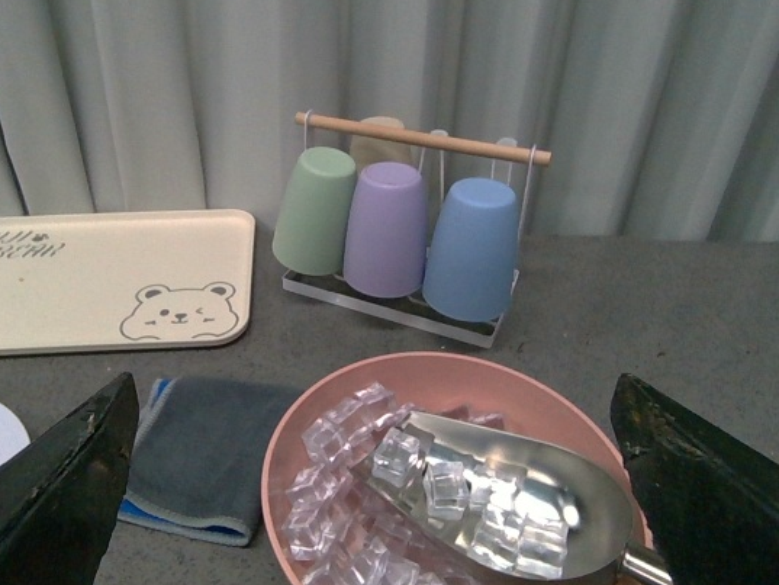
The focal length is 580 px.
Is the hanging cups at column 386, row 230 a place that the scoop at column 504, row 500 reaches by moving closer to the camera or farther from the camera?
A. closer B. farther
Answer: B.
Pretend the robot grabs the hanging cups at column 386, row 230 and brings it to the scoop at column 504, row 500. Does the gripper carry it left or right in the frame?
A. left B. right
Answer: B.
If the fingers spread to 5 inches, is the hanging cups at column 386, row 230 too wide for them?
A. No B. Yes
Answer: A.
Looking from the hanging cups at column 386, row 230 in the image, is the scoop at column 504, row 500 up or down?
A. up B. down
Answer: B.
